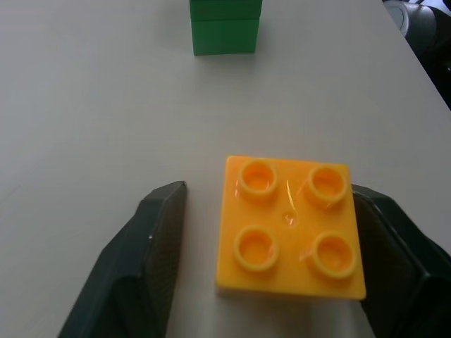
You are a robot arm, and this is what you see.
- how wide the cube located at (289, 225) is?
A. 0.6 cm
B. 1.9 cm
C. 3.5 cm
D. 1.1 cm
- C.
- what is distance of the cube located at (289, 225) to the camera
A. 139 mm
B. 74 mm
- B.
